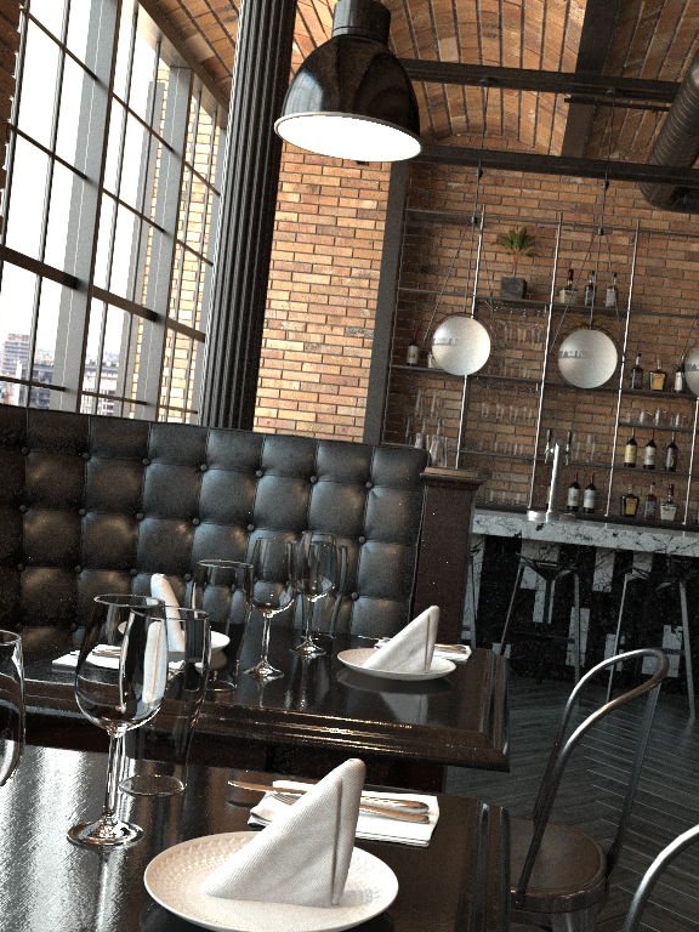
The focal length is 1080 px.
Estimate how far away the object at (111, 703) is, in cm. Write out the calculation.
Edges: (131, 594), (99, 847)
True span ≈ 26.3 cm
Span in the image = √((131 − 99)² + (847 − 594)²) = 255 px
Distance from the camera = focal length × true span ÷ span in the image = 1080 × 26.3 ÷ 255 = 111.4 cm
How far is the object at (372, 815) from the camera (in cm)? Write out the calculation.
Edges: (230, 785), (439, 807)
True span ≈ 24.5 cm
Span in the image = √((439 − 230)² + (807 − 785)²) = 210 px
Distance from the camera = focal length × true span ÷ span in the image = 1080 × 24.5 ÷ 210 = 126.0 cm
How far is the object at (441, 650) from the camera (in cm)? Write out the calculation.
Edges: (373, 645), (470, 654)
True span ≈ 21.3 cm
Span in the image = √((470 − 373)² + (654 − 645)²) = 97 px
Distance from the camera = focal length × true span ÷ span in the image = 1080 × 21.3 ÷ 97 = 237.2 cm
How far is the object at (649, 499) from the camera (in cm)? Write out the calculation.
Edges: (653, 482), (649, 520)
True span ≈ 28.5 cm
Span in the image = √((653 − 649)² + (520 − 482)²) = 38 px
Distance from the camera = focal length × true span ÷ span in the image = 1080 × 28.5 ÷ 38 = 810.0 cm
